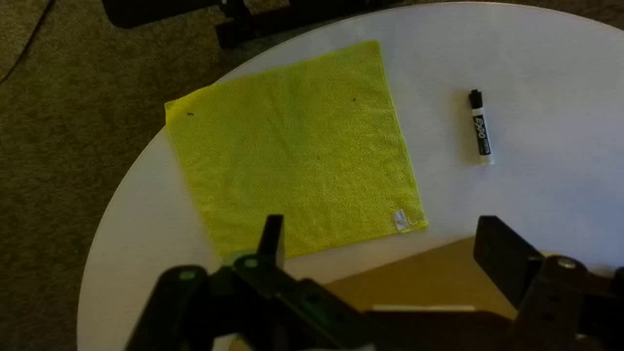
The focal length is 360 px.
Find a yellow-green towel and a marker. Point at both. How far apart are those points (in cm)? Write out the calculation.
Yellow-green towel: at (284, 133), depth ≈ 58.7 cm
Marker: at (475, 96), depth ≈ 55.6 cm
Difference in the image plane ≈ 30.3 cm
Depth difference = 58.7 - 55.6 = 3.1 cm
Straight-line distance = √(difference in the image plane² + depth difference²) = √(30.3² + 3.1²) = 30.5 cm
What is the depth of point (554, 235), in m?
0.611
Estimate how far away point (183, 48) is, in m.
1.292
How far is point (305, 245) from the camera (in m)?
0.640
